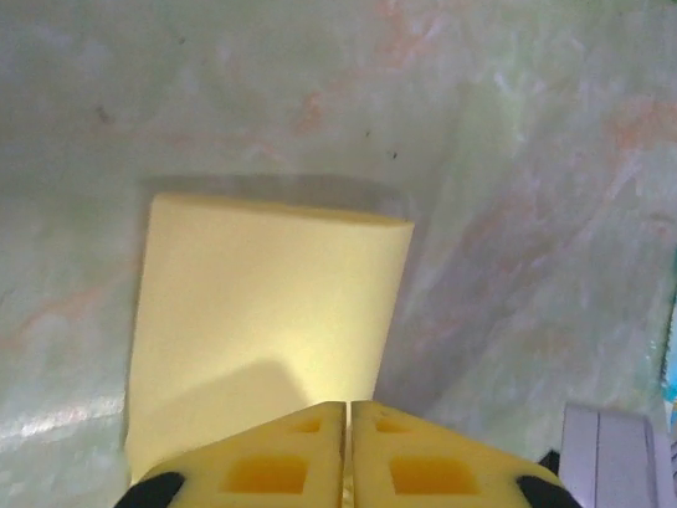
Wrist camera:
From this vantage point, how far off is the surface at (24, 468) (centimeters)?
13.5

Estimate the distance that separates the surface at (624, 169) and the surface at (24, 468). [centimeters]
35.9

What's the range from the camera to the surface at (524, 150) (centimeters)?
24.9

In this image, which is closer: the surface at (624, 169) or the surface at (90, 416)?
surface at (90, 416)

